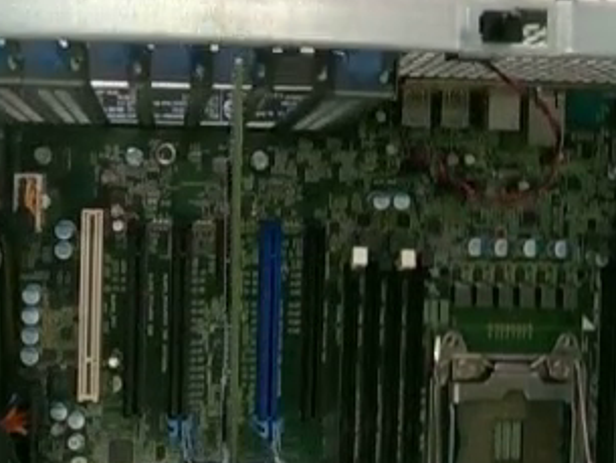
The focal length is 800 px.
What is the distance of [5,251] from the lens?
0.34 metres

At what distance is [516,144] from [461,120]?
3.7 centimetres

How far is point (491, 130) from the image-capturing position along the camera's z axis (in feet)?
1.27

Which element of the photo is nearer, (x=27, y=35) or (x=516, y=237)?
(x=27, y=35)

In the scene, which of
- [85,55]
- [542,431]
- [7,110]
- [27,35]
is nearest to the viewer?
[27,35]

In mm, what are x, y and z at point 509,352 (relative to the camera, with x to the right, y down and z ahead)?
(94, 58, 393)

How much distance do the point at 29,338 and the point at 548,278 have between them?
245mm

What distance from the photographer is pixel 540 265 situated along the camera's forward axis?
15.59 inches

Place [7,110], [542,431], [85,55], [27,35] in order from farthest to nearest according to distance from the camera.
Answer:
1. [542,431]
2. [7,110]
3. [85,55]
4. [27,35]

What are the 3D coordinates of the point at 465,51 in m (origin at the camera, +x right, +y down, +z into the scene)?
(0.044, -0.051, 0.233)

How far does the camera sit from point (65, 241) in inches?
13.91

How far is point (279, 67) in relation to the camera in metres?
0.26

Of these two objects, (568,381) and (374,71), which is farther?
(568,381)

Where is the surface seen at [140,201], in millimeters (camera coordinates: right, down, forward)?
(-78, -14, 363)

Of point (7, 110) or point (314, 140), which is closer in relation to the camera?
point (7, 110)

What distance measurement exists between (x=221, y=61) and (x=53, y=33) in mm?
59

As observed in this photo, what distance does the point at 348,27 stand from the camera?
0.741ft

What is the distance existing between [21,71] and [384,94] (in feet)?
0.39

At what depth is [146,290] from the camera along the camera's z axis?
36.1cm

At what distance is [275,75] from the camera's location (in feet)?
0.87

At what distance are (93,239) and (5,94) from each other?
95 millimetres

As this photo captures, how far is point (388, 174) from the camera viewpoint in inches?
15.10

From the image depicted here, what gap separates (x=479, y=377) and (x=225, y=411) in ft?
0.40
